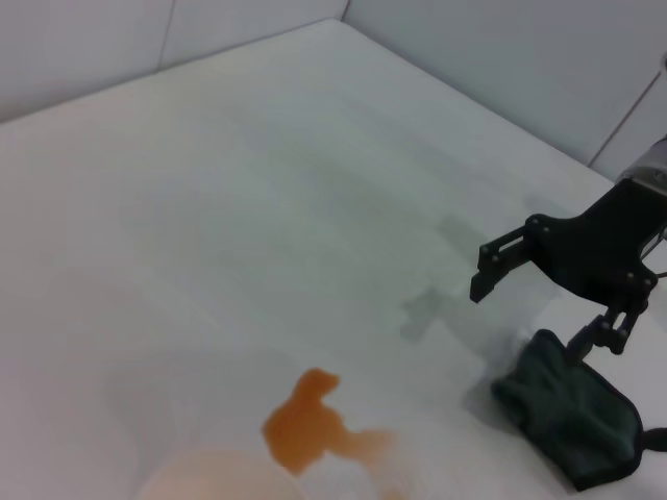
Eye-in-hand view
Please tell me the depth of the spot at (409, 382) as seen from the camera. Estimated at 42 centimetres.
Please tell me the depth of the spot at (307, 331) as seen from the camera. Estimated at 42 centimetres.
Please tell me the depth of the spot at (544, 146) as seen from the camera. Estimated at 83 centimetres.
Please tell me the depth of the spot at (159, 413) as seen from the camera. Estimated at 34 centimetres.
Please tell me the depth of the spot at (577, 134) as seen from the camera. Estimated at 83 centimetres.
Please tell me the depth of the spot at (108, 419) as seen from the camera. Estimated at 32 centimetres.
